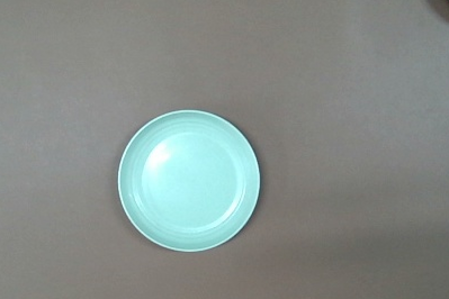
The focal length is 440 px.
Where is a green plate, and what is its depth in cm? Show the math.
Location: (189, 179)
Edge pixels: (118, 180), (259, 180)
Apparent size = 259 − 118 = 141 px
True size ≈ 19.9 cm
Depth = focal length × true size / apparent size = 440 × 19.9 / 141 = 62.1 cm
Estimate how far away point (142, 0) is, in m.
0.621
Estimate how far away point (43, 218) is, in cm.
65.1
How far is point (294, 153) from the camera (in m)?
0.638
